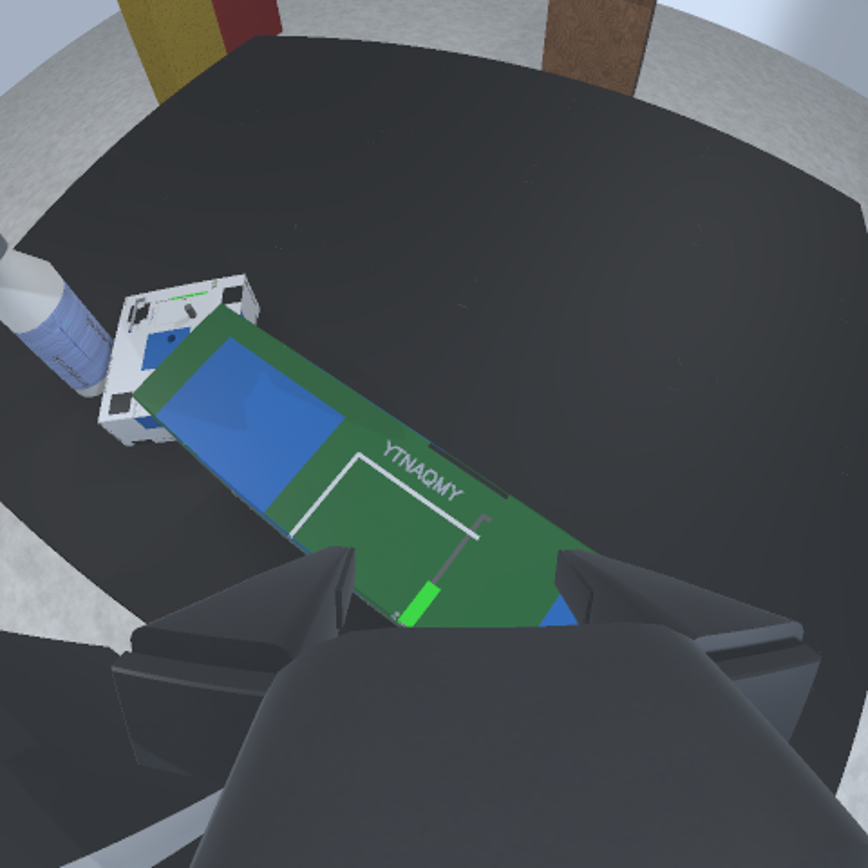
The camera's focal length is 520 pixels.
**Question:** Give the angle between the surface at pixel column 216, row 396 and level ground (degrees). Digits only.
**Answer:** 0

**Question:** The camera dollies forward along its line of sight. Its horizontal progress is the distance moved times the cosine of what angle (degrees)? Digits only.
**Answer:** 66

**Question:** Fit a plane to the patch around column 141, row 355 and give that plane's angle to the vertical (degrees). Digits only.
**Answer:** 90

